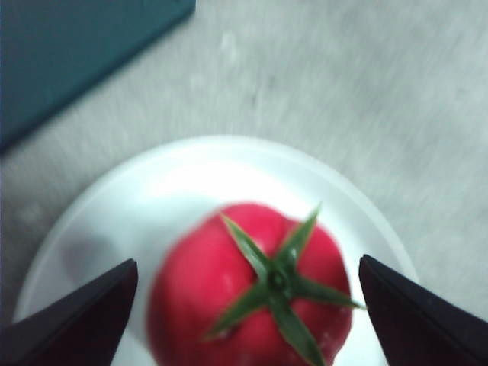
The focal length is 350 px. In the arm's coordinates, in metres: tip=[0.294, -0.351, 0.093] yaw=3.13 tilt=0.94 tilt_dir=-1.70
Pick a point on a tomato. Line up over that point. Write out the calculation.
Tomato: pixel (252, 298)
Going straight down, the gripper lands at: (252, 266)
Error right in the image ~ -0.001 m
Error up in the image ~ -0.012 m
Image right, in the arm's axes = (cos(yaw), sin(yaw)) = (cos(3.13), sin(3.13)) = (-1.000, 0.012)
Image up, in the arm's axes = (-sin(yaw), cos(yaw)) = (-0.012, -1.000)
Move = error right * image right + error up * image up = -0.001 * (-1.000, 0.012) + (-0.012) * (-0.012, -1.000) = (0.001, 0.012) m
Goal = tip + move = (0.294, -0.351) + (0.001, 0.012) = (0.295, -0.339) m
Distance to move = sqrt(0.001**2 + 0.012**2) = 0.012 m
Already lined up (within 0.02 m)? 0.012 < 0.02, so yes
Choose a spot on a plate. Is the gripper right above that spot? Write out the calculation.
Plate: pixel (191, 175)
Going straight down, the gripper lands at: (252, 266)
Error right in the image ~ -0.027 m
Error up in the image ~ 0.069 m
Image right, in the arm's axes = (cos(yaw), sin(yaw)) = (cos(3.13), sin(3.13)) = (-1.000, 0.012)
Image up, in the arm's axes = (-sin(yaw), cos(yaw)) = (-0.012, -1.000)
Move = error right * image right + error up * image up = -0.027 * (-1.000, 0.012) + 0.069 * (-0.012, -1.000) = (0.026, -0.069) m
Goal = tip + move = (0.294, -0.351) + (0.026, -0.069) = (0.320, -0.420) m
Distance to move = sqrt(0.026**2 + (-0.069)**2) = 0.074 m
Lined up (within 0.02 m)? 0.074 >= 0.02, so no
